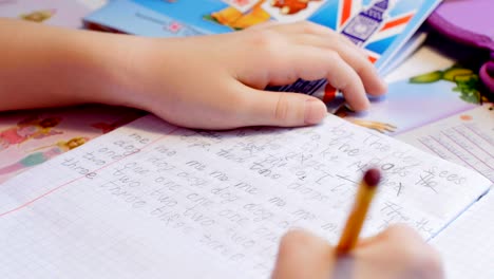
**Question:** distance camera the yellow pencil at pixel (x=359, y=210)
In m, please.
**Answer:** The distance from the camera to the yellow pencil at pixel (x=359, y=210) is 0.490 metres.

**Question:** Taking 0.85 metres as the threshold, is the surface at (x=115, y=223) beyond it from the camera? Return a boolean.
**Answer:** false

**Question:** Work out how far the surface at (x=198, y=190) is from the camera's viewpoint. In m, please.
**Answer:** The depth of the surface at (x=198, y=190) is 0.703 metres.

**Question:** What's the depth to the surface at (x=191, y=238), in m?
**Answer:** The distance between the lens and the surface at (x=191, y=238) is 0.662 metres.

